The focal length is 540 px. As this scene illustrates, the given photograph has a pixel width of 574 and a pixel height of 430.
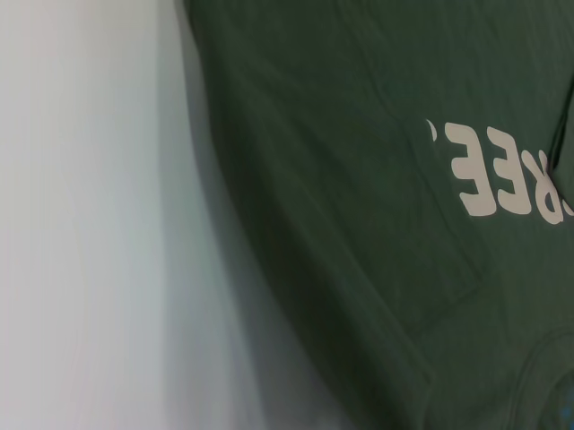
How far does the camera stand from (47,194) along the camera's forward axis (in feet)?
0.54

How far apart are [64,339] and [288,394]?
8.2cm

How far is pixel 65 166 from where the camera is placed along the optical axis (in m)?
0.17

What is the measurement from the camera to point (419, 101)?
29.0cm

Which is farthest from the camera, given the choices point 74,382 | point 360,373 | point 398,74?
point 398,74

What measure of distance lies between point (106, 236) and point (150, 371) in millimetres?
44

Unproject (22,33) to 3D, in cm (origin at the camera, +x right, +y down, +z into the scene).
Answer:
(-8.1, -5.8, 17.3)

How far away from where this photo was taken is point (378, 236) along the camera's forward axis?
0.24 metres

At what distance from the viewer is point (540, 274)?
0.32m

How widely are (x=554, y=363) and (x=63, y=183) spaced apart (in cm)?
27.3

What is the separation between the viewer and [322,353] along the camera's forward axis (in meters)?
0.20

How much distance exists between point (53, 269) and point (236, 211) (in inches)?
2.70

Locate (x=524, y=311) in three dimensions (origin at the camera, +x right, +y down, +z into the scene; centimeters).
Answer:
(13.2, 5.0, 29.9)

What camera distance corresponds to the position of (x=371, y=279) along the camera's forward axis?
22.6 centimetres

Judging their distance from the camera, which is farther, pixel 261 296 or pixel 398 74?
pixel 398 74

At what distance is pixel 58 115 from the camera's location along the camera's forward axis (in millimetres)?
173

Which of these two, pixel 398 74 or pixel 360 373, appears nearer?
pixel 360 373

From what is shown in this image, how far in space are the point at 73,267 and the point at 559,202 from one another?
12.29 inches

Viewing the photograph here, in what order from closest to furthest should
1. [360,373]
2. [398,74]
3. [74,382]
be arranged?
[74,382]
[360,373]
[398,74]

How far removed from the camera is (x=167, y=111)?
198mm

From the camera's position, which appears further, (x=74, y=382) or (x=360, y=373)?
(x=360, y=373)

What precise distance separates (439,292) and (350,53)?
0.12 m

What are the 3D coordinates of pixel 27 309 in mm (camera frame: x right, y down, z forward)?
(-70, 25, 153)
